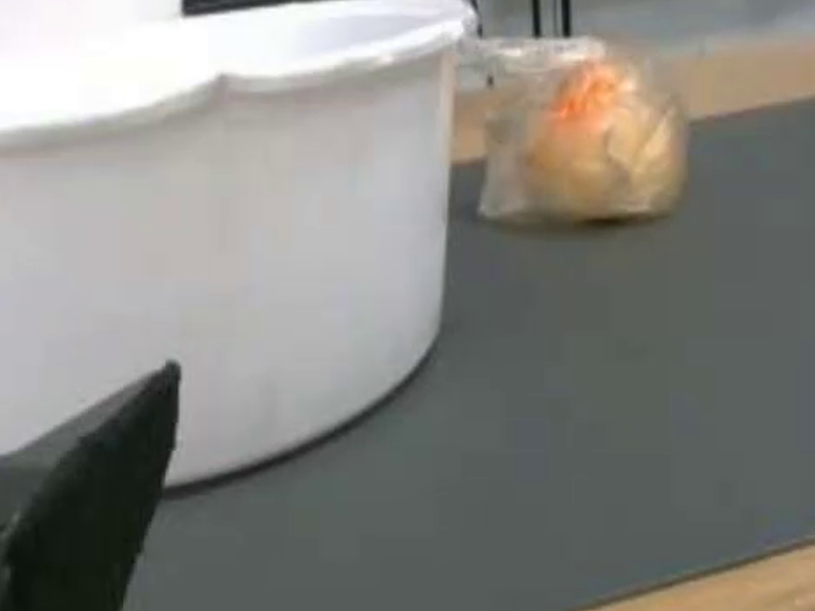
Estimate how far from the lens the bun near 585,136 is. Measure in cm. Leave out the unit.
42.2

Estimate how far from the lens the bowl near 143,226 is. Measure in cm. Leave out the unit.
23.9

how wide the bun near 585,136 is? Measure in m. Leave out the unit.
0.104

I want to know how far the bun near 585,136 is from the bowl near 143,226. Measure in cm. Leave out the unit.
24.6

